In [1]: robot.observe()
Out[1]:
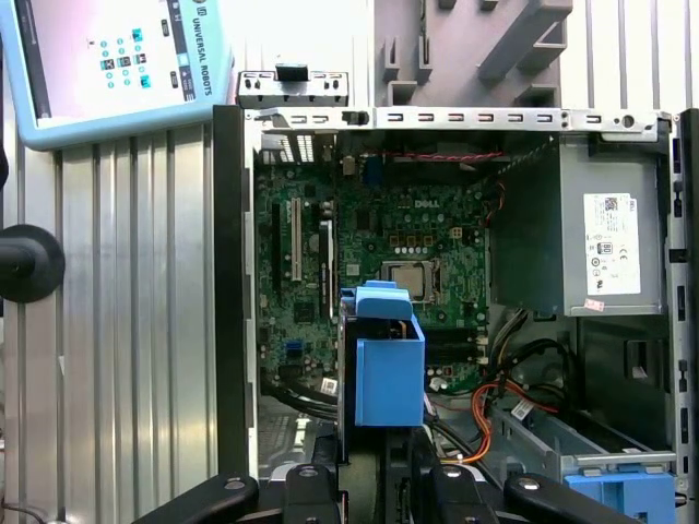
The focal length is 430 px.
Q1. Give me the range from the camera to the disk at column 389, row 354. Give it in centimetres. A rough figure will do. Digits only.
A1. 12

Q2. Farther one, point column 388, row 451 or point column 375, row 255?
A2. point column 375, row 255

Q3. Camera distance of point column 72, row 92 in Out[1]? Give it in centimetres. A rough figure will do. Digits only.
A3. 44

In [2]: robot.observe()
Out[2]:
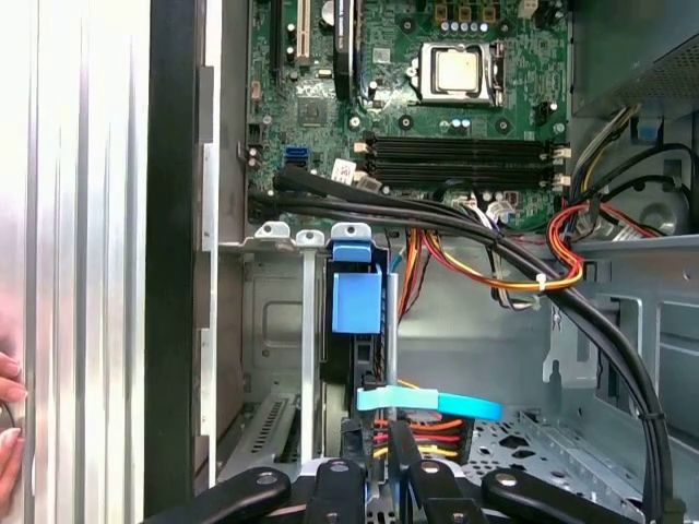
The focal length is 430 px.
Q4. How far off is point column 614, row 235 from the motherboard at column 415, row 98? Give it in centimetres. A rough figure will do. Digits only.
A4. 18

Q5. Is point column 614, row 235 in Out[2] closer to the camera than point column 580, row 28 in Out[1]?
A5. Yes.

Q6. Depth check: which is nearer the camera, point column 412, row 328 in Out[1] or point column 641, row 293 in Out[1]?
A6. point column 412, row 328 in Out[1]

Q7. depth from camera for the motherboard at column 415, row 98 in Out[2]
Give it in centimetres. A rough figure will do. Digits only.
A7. 33

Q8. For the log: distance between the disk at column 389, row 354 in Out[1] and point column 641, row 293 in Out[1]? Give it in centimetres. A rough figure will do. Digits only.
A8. 30

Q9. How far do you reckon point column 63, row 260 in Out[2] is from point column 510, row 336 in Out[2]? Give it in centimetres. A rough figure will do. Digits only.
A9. 36

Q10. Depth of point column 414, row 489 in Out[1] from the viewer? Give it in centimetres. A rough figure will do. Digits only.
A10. 12

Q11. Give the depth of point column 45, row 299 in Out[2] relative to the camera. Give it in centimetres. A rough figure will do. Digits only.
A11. 34

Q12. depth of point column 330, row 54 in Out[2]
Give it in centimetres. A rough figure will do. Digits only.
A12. 33

